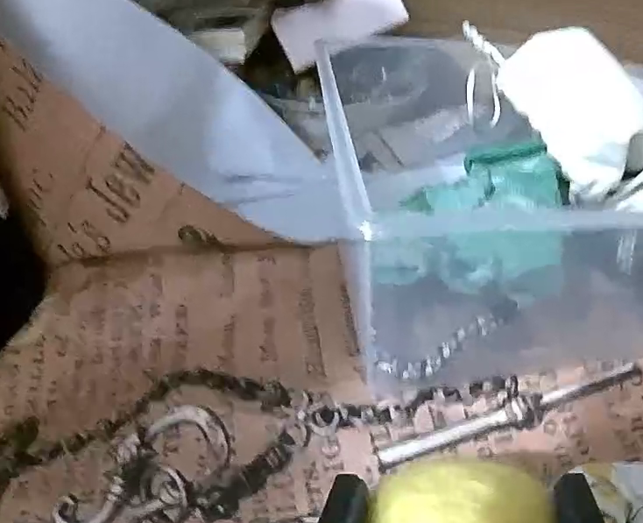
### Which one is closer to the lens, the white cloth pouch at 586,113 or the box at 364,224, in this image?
The box.

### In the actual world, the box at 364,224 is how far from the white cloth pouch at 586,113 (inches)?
5.6in.

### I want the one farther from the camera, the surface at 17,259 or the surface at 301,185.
The surface at 301,185.

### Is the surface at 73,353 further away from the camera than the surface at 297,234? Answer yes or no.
No.

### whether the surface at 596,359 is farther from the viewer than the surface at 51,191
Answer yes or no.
No.

